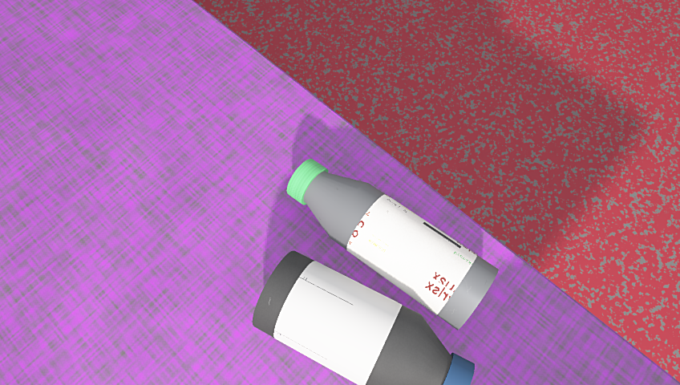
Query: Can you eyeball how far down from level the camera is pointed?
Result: 67°
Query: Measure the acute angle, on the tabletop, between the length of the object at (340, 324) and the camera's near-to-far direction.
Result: 58°
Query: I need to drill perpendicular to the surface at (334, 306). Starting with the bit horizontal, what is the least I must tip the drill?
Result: 83°
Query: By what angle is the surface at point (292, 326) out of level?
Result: 40°
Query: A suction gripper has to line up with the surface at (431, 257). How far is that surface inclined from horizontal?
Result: 4°
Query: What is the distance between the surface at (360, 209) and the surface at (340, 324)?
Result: 7 centimetres
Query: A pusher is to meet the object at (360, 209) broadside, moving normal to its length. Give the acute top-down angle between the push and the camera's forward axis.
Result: 37°
